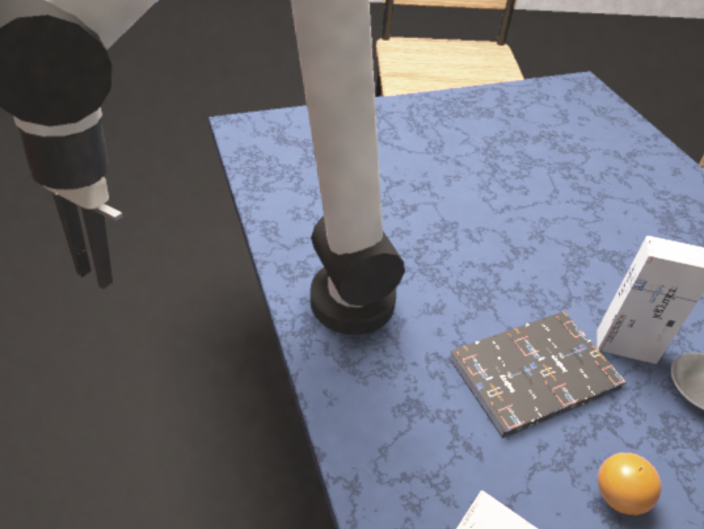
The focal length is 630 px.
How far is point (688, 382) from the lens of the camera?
0.914 m

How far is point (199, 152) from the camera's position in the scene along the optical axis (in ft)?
7.606

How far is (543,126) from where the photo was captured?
138.3cm

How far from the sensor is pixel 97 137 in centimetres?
61.7

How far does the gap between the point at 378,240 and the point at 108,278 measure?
345 millimetres

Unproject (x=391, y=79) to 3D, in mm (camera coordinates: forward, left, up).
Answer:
(1864, -116, 545)

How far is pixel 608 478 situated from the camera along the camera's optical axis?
0.752m

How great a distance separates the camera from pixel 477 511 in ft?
2.507

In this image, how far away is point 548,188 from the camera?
1.227 metres

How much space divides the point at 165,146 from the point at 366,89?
1811 mm

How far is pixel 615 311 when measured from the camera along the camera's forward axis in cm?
90.0

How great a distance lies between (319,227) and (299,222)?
21.0 centimetres

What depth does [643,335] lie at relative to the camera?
0.906 m

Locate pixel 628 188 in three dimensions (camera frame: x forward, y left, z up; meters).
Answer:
(1.243, -0.544, 0.150)

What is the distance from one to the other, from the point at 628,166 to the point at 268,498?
1055mm

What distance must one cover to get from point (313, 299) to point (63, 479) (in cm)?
87.3

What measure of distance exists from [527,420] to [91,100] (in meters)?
0.642

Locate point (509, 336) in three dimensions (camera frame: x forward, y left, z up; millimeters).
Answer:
(936, -232, -106)
